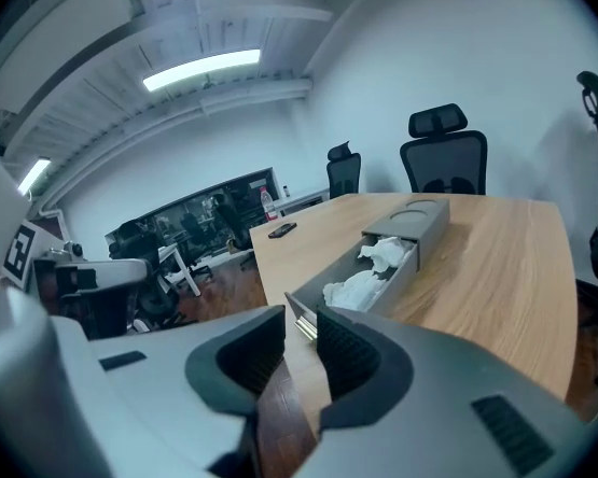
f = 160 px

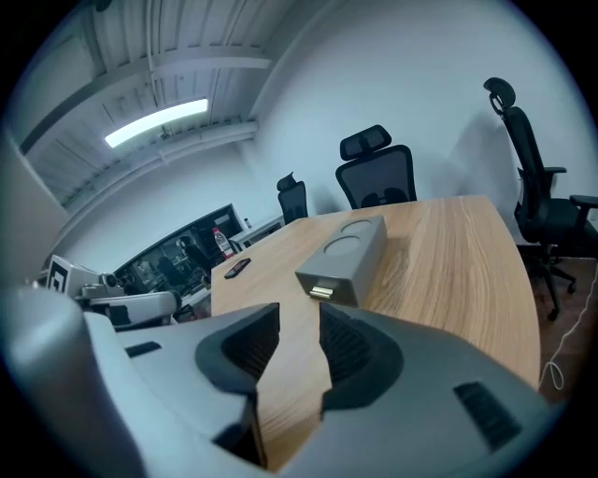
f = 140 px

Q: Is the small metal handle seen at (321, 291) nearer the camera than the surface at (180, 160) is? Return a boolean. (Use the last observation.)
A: True
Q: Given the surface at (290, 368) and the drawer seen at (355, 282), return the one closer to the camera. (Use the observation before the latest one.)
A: Looking at the surface at (290, 368) and the drawer seen at (355, 282), the camera sits closer to the surface at (290, 368).
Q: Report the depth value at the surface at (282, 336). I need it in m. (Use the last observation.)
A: The surface at (282, 336) sits 0.21 meters from the camera.
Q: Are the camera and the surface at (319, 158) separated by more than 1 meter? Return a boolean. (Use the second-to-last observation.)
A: True
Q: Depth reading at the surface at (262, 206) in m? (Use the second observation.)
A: The range from the camera to the surface at (262, 206) is 2.92 meters.
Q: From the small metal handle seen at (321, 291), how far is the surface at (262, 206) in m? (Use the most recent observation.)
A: The surface at (262, 206) lies at a distance from the small metal handle seen at (321, 291) of about 2.90 meters.
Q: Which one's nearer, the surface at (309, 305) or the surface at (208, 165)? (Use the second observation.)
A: Looking at the surface at (309, 305) and the surface at (208, 165), the camera sits closer to the surface at (309, 305).
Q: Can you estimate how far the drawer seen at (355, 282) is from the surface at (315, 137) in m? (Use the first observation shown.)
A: Going straight from the surface at (315, 137) to the drawer seen at (355, 282) covers 2.81 meters.
